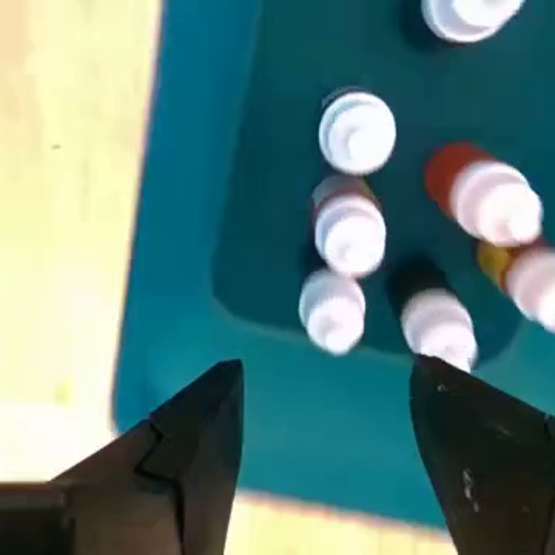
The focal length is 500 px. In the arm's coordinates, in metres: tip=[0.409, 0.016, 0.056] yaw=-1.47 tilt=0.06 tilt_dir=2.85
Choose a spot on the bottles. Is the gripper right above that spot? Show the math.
Bottles: at (353, 232)
Going straight down, the gripper lands at: (315, 293)
Error right in the picture ≈ 0.008 m
Error up in the picture ≈ 0.023 m
Picture right, in the arm's axes = (cos(yaw), sin(yaw)) = (cos(-1.47), sin(-1.47)) = (0.101, -0.995)
Picture up, in the arm's axes = (-sin(yaw), cos(yaw)) = (0.995, 0.101)
Move = error right × picture right + error up × picture up = 0.008 × (0.101, -0.995) + 0.023 × (0.995, 0.101) = (0.024, -0.006) m
Target = tip + move = (0.409, 0.016) + (0.024, -0.006) = (0.433, 0.010) m
Distance to move = √(0.024² + (-0.006)²) = 0.025 m
Lined up (within 0.02 m)? 0.025 ≥ 0.02, so no
